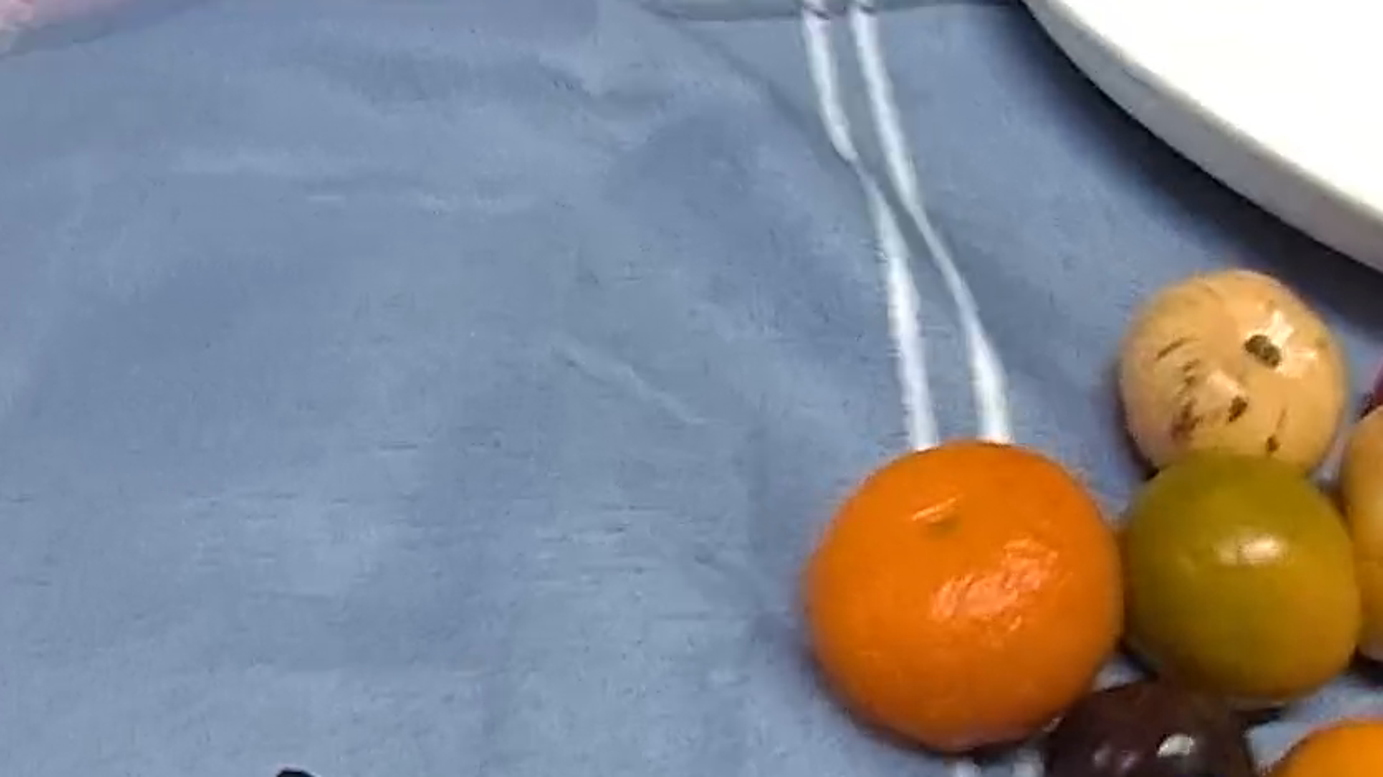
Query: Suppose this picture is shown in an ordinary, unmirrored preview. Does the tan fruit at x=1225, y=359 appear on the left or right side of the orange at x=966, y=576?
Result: right
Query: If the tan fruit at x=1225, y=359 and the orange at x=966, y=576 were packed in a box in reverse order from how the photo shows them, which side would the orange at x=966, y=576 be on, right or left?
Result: right
